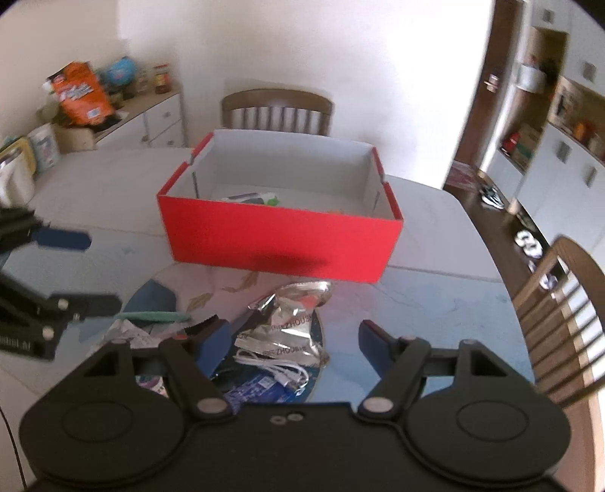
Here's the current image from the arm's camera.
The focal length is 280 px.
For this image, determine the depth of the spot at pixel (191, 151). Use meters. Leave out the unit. 0.600
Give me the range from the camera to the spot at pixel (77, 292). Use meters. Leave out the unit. 0.307
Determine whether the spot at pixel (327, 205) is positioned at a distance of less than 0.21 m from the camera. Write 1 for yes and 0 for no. 0
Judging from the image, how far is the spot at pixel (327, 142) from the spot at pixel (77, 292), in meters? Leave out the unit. 0.448
